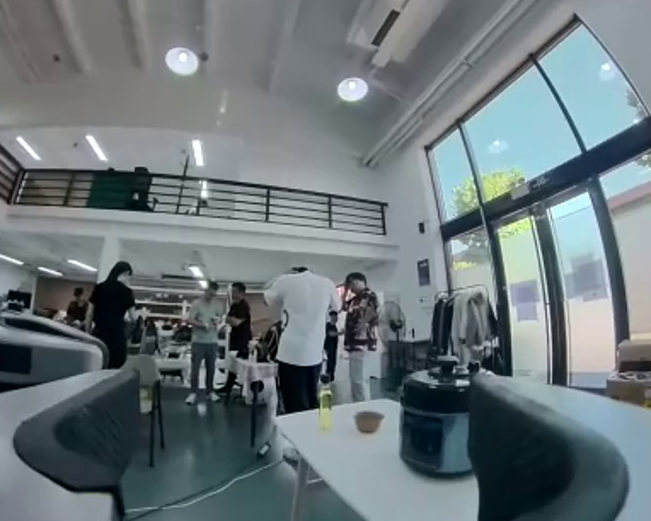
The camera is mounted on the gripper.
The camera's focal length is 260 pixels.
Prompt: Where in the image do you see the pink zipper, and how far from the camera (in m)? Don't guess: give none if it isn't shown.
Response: none

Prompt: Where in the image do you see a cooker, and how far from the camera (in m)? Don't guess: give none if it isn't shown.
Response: (437, 419), 0.60 meters

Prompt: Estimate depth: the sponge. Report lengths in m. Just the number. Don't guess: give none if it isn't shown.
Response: none

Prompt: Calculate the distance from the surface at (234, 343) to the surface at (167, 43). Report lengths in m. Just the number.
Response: 6.37

